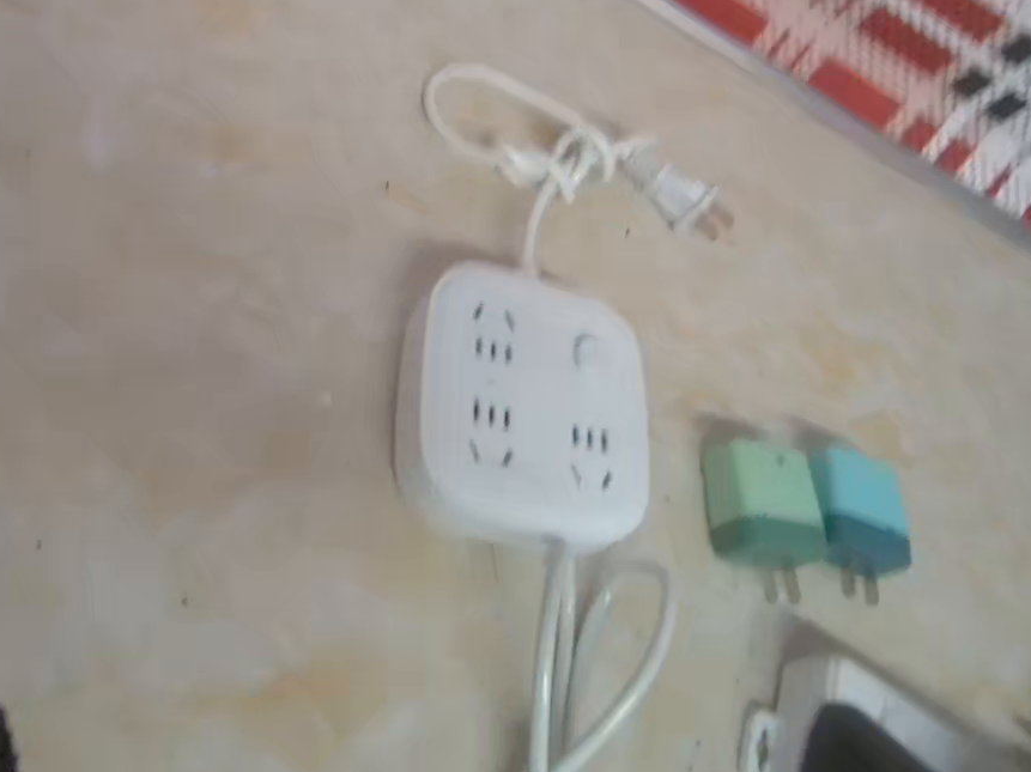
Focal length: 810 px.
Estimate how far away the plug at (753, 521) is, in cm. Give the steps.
Real size ≈ 4.7 cm
Edges: (709, 527), (821, 513)
Size in pixels = sqrt((821 - 709)^2 + (527 - 513)^2) = 113 px
Depth = focal length * real size / size in pixels = 810 * 4.7 / 113 = 33.7 cm
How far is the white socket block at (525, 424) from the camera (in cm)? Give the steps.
Real size ≈ 9.9 cm
Edges: (512, 543), (542, 281)
Size in pixels = sqrt((542 - 512)^2 + (543 - 281)^2) = 264 px
Depth = focal length * real size / size in pixels = 810 * 9.9 / 264 = 30.4 cm
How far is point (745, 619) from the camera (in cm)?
33.9
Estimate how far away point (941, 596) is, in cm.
38.5
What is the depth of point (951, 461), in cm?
42.8
